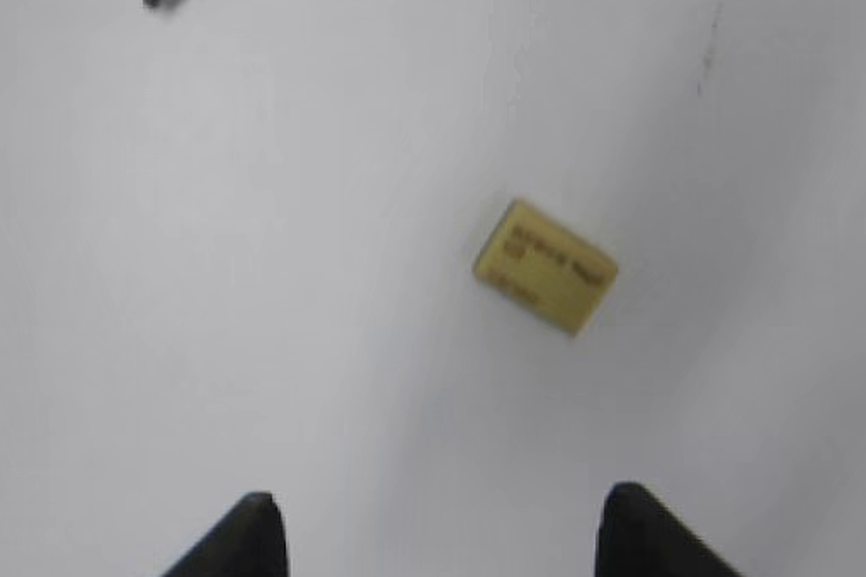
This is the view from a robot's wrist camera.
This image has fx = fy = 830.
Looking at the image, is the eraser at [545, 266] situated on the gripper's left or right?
right
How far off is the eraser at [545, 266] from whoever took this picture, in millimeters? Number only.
211
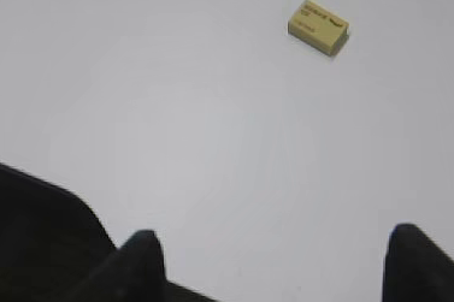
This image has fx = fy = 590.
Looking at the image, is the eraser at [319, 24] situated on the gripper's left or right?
right
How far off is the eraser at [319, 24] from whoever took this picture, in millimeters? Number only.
360
